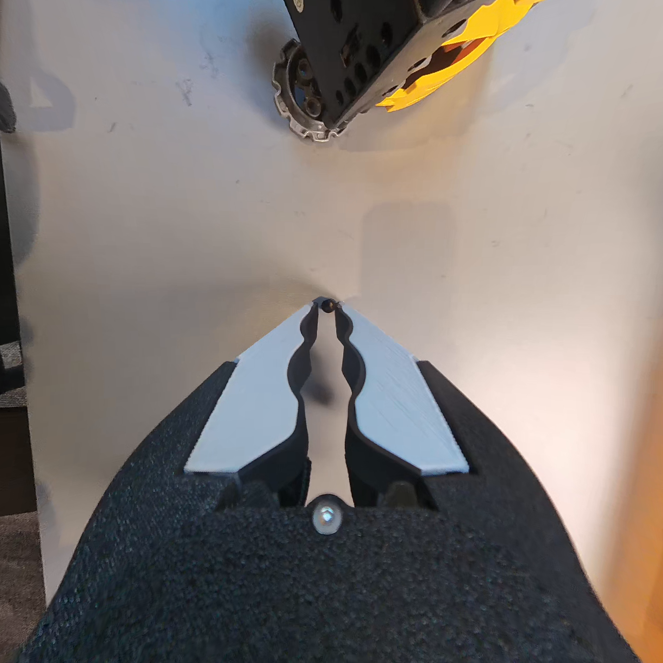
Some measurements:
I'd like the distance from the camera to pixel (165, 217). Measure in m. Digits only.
0.155
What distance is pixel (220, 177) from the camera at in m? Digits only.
0.151
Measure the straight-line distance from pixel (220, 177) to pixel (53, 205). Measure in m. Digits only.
0.095
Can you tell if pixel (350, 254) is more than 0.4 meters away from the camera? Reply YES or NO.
NO
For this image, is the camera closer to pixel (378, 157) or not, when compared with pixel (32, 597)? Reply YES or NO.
YES
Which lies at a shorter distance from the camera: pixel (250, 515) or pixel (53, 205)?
pixel (250, 515)
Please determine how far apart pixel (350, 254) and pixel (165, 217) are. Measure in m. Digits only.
0.103
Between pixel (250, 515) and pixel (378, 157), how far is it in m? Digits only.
0.160
